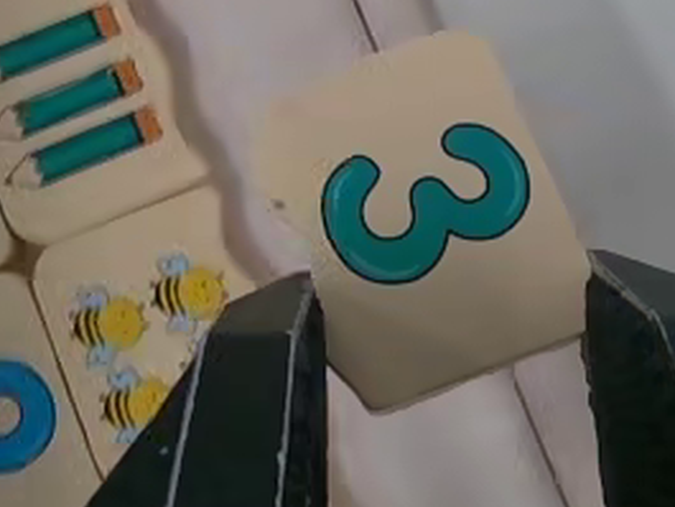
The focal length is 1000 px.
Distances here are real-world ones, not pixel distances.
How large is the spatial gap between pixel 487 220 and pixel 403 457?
0.052m

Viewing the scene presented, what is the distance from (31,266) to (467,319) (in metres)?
0.068

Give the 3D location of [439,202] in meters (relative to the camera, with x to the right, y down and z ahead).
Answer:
(0.010, -0.005, 0.098)

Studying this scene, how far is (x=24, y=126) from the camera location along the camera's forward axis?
13.8cm

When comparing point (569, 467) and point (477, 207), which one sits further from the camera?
point (569, 467)

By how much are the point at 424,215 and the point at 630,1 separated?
0.066 metres

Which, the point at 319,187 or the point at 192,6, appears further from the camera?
the point at 192,6

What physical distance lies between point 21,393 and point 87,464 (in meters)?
0.013

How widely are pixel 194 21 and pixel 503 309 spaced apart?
68 millimetres

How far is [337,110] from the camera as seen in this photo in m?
0.103

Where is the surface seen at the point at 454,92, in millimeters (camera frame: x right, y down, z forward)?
(12, -17, 102)

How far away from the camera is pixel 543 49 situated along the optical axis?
143 millimetres

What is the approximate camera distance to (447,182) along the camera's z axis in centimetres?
9.9

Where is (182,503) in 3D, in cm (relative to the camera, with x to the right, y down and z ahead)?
(-1.0, 1.7, 6.8)

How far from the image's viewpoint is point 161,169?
13.8cm

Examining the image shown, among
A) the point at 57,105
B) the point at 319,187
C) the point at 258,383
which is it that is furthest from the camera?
the point at 57,105

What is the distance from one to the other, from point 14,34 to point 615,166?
0.285 ft

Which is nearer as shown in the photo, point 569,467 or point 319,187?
point 319,187

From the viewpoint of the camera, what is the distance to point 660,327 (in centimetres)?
7.9

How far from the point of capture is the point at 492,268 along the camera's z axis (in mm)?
96

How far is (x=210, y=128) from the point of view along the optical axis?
0.455ft

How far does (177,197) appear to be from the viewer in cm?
13.8

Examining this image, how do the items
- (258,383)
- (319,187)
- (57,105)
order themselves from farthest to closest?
1. (57,105)
2. (319,187)
3. (258,383)
